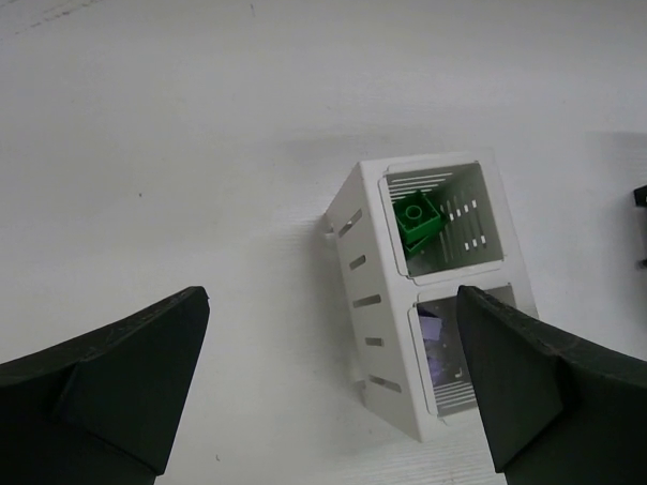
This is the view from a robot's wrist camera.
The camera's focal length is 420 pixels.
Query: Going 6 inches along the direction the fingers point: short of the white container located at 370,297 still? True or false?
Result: False
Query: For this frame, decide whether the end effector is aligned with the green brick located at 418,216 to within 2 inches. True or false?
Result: False
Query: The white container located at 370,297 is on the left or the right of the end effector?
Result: Right
